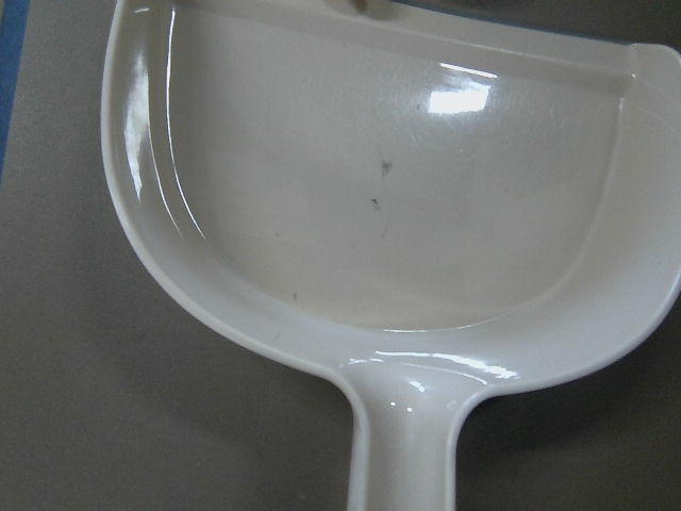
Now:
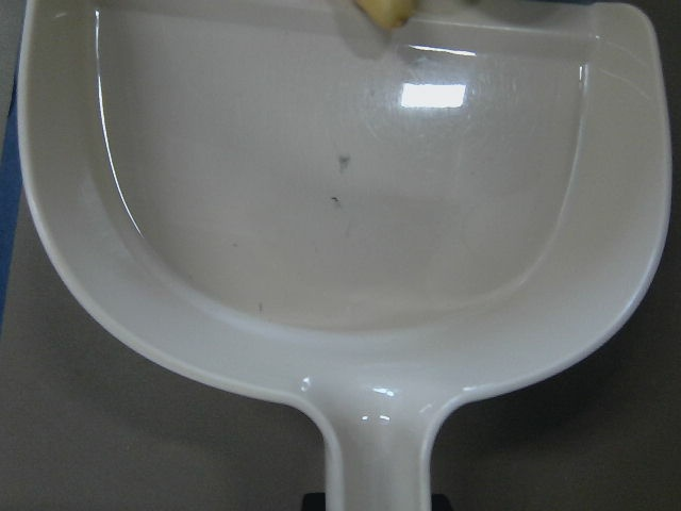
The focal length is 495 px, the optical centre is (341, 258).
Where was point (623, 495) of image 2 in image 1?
[617, 454]
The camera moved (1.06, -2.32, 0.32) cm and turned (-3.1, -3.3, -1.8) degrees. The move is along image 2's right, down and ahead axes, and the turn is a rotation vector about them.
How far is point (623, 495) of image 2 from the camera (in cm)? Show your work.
Same point in image 1: (617, 454)
Lens distortion: small
Without the rotation = (617, 454) rotated by (3.1, 3.3, 1.8) degrees = (643, 439)
Disparity in y = 439 - 495 = -56 px
Pixels from centre = 439 - 258 = 181 px
Depth = (focal length * move down - pixels from centre * move ahead) / disparity = (495 * (-2.32) - 181 * 0.32) / (-56) = (-1148.4 - 57.92) / (-56) = -1206.32 / (-56) = 21.5 cm
